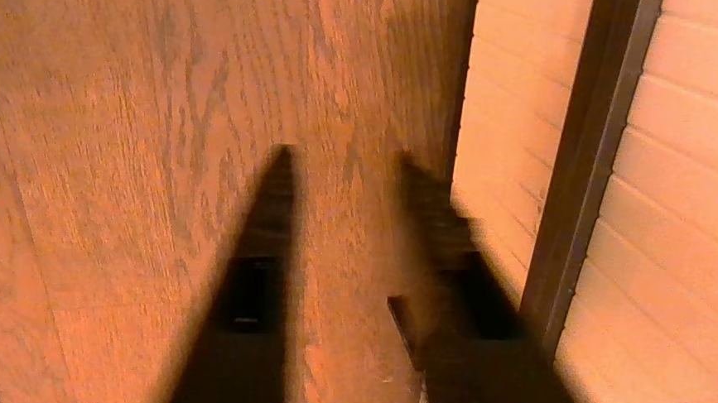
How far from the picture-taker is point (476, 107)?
1.187 feet

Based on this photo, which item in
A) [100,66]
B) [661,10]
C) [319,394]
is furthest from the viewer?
[319,394]

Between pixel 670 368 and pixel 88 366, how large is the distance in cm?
53.9

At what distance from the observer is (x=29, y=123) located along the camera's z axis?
418 millimetres

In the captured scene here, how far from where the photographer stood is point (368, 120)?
49.6cm

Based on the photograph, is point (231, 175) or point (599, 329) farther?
point (231, 175)

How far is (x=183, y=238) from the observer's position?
0.505m

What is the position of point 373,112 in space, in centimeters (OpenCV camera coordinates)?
(1.1, -8.2, 49.3)

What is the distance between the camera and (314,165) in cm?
50.4

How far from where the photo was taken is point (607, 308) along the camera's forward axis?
0.777 feet

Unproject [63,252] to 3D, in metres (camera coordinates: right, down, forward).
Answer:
(-0.282, 0.049, 0.479)

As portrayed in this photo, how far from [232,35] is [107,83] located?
0.366ft

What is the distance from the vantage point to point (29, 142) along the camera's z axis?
42.5 centimetres

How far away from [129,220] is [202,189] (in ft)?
0.247

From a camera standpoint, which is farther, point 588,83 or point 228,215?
point 228,215

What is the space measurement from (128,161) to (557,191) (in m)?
0.359

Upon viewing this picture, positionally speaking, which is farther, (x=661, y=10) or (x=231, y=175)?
(x=231, y=175)

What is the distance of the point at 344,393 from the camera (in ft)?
2.165

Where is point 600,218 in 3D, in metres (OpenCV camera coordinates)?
(0.101, 0.007, 0.238)

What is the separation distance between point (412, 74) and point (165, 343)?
37.7cm

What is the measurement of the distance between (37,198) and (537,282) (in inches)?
16.40

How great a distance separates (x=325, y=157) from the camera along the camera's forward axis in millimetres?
503

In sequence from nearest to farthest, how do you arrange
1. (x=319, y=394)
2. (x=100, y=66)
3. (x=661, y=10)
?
1. (x=661, y=10)
2. (x=100, y=66)
3. (x=319, y=394)
